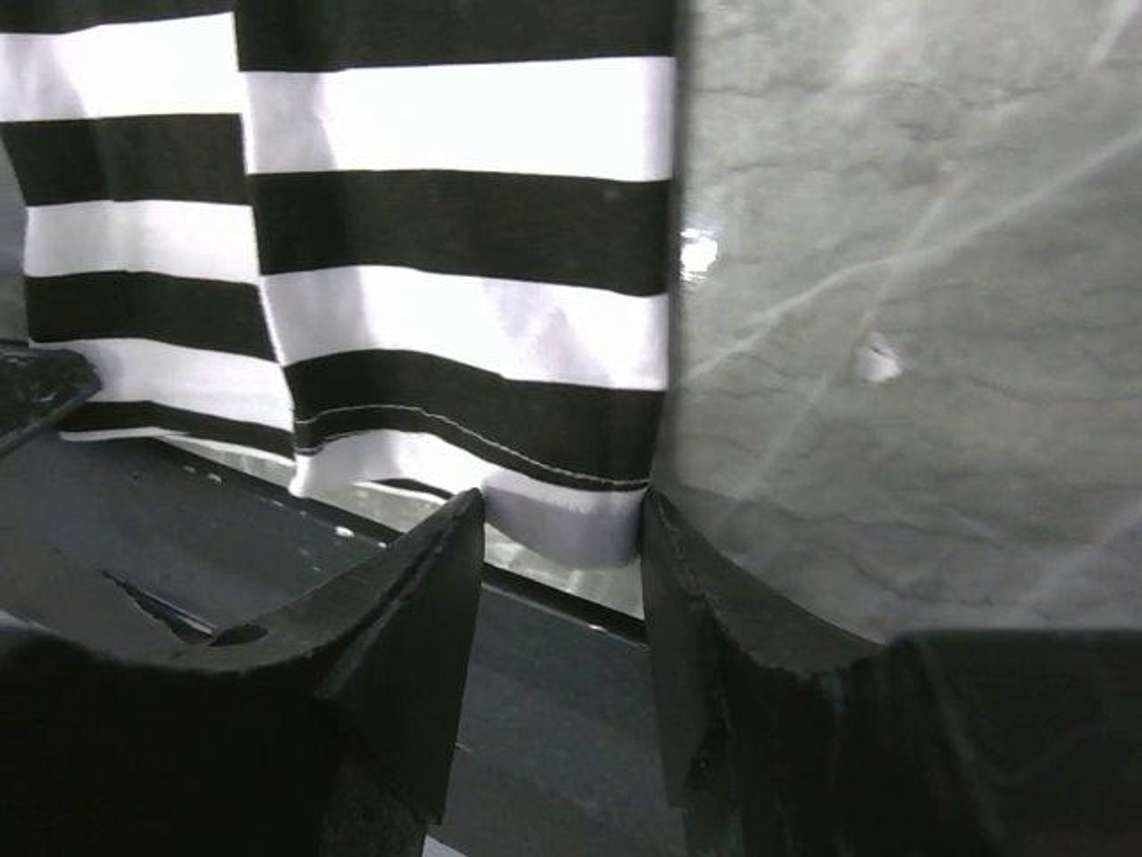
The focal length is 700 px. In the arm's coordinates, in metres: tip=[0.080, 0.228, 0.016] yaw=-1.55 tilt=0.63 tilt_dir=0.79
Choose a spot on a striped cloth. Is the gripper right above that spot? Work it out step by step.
Striped cloth: pixel (350, 240)
Going straight down, the gripper lands at: (563, 508)
Gap right in the image ≈ -0.054 m
Gap up in the image ≈ 0.051 m
Image right, in the arm's axes = (cos(yaw), sin(yaw)) = (cos(-1.55), sin(-1.55)) = (0.021, -1.000)
Image up, in the arm's axes = (-sin(yaw), cos(yaw)) = (1.000, 0.021)
Move = gap right * image right + gap up * image up = -0.054 * (0.021, -1.000) + 0.051 * (1.000, 0.021) = (0.050, 0.055) m
New position = tip + move = (0.080, 0.228) + (0.050, 0.055) = (0.130, 0.283) m
Distance to move = sqrt(0.050^2 + 0.055^2) = 0.074 m
Lined up (within 0.02 m)? 0.074 >= 0.02, so no
